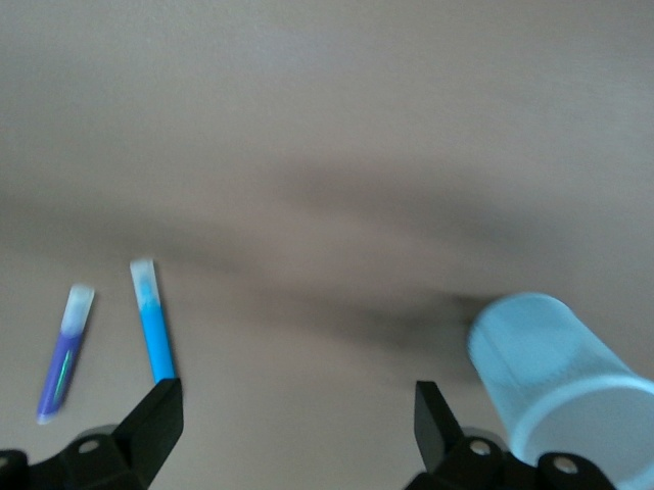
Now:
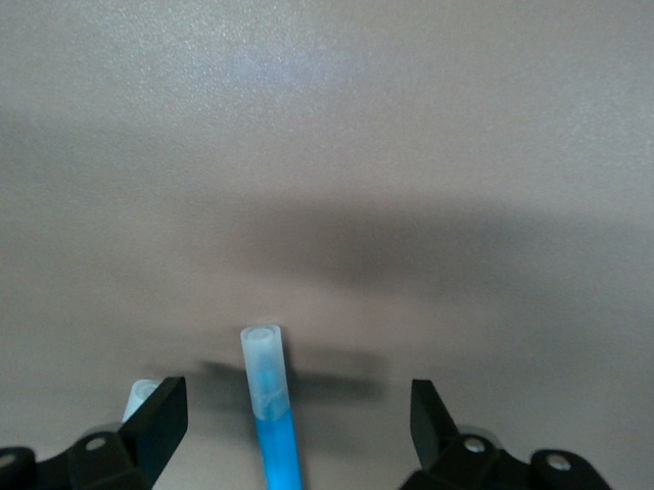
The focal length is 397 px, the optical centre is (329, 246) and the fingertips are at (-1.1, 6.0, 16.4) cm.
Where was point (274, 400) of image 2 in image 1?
[149, 301]
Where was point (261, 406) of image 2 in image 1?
[142, 304]
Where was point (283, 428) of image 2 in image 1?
[156, 315]
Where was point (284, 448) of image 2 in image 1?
[157, 329]
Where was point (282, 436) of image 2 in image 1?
[155, 320]
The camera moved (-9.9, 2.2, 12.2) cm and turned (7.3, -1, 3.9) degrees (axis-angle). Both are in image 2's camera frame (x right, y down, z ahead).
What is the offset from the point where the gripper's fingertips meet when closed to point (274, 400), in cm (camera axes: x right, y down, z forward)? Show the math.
Same point in image 1: (149, 301)
Lens distortion: small
Corrected for the turn = (149, 301) rotated by (-7.3, 1, -3.9) degrees = (158, 365)
Disparity in x = 158 - 274 = -116 px
Pixels from centre = 158 - 329 = -171 px
Depth = (focal length · move right - pixels from centre · move ahead) / disparity = (397 · (-9.9) - (-171) · 12.2) / (-116) = (-3930.3 - (-2086.2)) / (-116) = -1844.1 / (-116) = 15.9 cm
Right of the camera = (x - centre x) · depth / focal length = (274 - 329) · 15.9 / 397 = -2.2 cm
Down from the camera = (y - centre y) · depth / focal length = (400 - 246) · 15.9 / 397 = 6.2 cm
Offset = (right, down, depth) - fingertips = (-2.2, 6.2, 15.9) - (-1.1, 6.0, 16.4) = (-1.1, 0.2, -0.5) cm
If I closed now, would that point be between the fingertips? yes
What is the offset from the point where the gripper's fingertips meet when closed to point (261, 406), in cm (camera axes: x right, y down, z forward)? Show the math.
Same point in image 1: (142, 304)
Lens distortion: small
Corrected for the turn = (142, 304) rotated by (-7.3, 1, -3.9) degrees = (151, 369)
Disparity in x = 151 - 261 = -110 px
Pixels from centre = 151 - 329 = -178 px
Depth = (focal length · move right - pixels from centre · move ahead) / disparity = (397 · (-9.9) - (-178) · 12.2) / (-110) = (-3930.3 - (-2171.6)) / (-110) = -1758.7 / (-110) = 16.0 cm
Right of the camera = (x - centre x) · depth / focal length = (261 - 329) · 16.0 / 397 = -2.7 cm
Down from the camera = (y - centre y) · depth / focal length = (406 - 246) · 16.0 / 397 = 6.4 cm
Offset = (right, down, depth) - fingertips = (-2.7, 6.4, 16.0) - (-1.1, 6.0, 16.4) = (-1.6, 0.4, -0.4) cm
If I closed now, would that point be between the fingertips? yes
